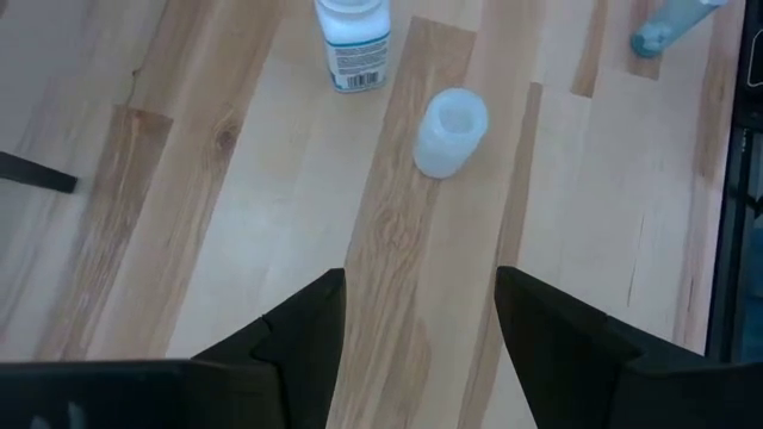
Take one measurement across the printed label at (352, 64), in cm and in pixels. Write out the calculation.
Actual size ≈ 3.5 cm
Edge pixels: (329, 68), (387, 60)
Apparent size = √((387 - 329)² + (68 - 60)²) = 59 px
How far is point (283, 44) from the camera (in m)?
0.26
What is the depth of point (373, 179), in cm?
25.0
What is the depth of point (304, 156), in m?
0.25
